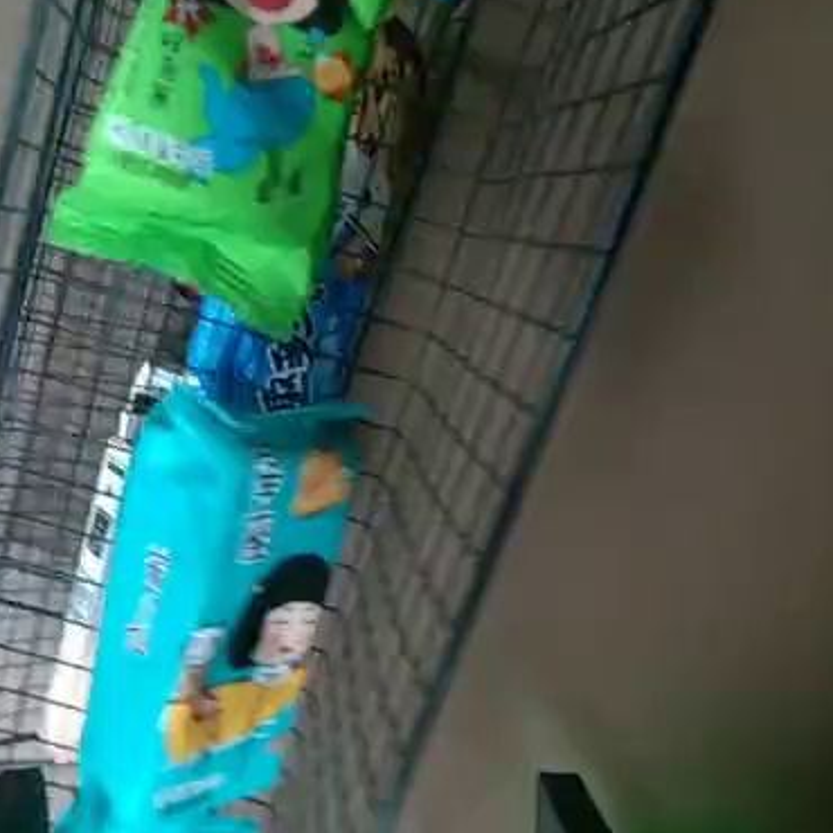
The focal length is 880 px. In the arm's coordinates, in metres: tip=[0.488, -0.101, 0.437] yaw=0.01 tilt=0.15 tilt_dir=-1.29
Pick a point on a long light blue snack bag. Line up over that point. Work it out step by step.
Long light blue snack bag: pixel (212, 654)
Spot straight below the gripper: (301, 646)
Offset right in the image ~ -0.019 m
Offset up in the image ~ 0.008 m
Image right, in the arm's axes = (cos(yaw), sin(yaw)) = (cos(0.01), sin(0.01)) = (1.000, 0.010)
Image up, in the arm's axes = (-sin(yaw), cos(yaw)) = (-0.010, 1.000)
Move = offset right * image right + offset up * image up = -0.019 * (1.000, 0.010) + 0.008 * (-0.010, 1.000) = (-0.019, 0.008) m
Goal = tip + move = (0.488, -0.101) + (-0.019, 0.008) = (0.469, -0.093) m
Distance to move = sqrt((-0.019)**2 + 0.008**2) = 0.021 m
Lined up before the move (within 0.02 m)? 0.021 >= 0.02, so no
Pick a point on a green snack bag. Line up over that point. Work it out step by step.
Green snack bag: pixel (233, 113)
Spot straight below the gripper: (301, 646)
Offset right in the image ~ -0.011 m
Offset up in the image ~ 0.117 m
Image right, in the arm's axes = (cos(yaw), sin(yaw)) = (cos(0.01), sin(0.01)) = (1.000, 0.010)
Image up, in the arm's axes = (-sin(yaw), cos(yaw)) = (-0.010, 1.000)
Move = offset right * image right + offset up * image up = -0.011 * (1.000, 0.010) + 0.117 * (-0.010, 1.000) = (-0.012, 0.117) m
Goal = tip + move = (0.488, -0.101) + (-0.012, 0.117) = (0.476, 0.016) m
Distance to move = sqrt((-0.012)**2 + 0.117**2) = 0.118 m
Lined up before the move (within 0.02 m)? 0.118 >= 0.02, so no
